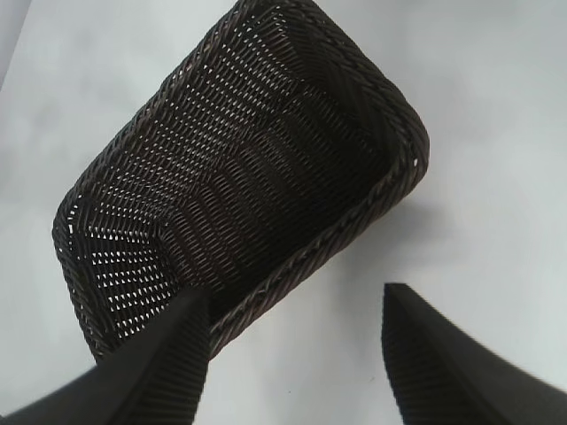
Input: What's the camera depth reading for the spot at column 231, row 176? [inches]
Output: It's roughly 15.5 inches from the lens.
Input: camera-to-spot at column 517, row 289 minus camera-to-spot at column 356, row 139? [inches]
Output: Estimated -2.4 inches.
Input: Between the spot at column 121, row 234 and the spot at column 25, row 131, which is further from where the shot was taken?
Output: Probably the spot at column 25, row 131.
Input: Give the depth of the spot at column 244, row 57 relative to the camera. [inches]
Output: About 13.1 inches from the camera.
